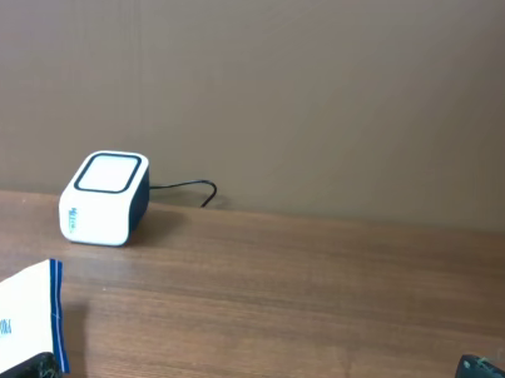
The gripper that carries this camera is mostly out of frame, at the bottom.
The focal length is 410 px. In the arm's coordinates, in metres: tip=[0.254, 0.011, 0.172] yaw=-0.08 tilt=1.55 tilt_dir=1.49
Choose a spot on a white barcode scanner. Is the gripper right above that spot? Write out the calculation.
White barcode scanner: pixel (105, 198)
Going straight down, the gripper lands: below the image
Offset right in the image ≈ -0.180 m
Offset up in the image ≈ 0.389 m
Image right, in the arm's axes = (cos(yaw), sin(yaw)) = (cos(-0.08), sin(-0.08)) = (0.997, -0.080)
Image up, in the arm's axes = (-sin(yaw), cos(yaw)) = (0.080, 0.997)
Move = offset right × image right + offset up × image up = -0.180 × (0.997, -0.080) + 0.389 × (0.080, 0.997) = (-0.148, 0.402) m
New position = tip + move = (0.254, 0.011) + (-0.148, 0.402) = (0.106, 0.413) m
Distance to move = √((-0.148)² + 0.402²) = 0.428 m
Lined up (within 0.02 m)? 0.428 ≥ 0.02, so no
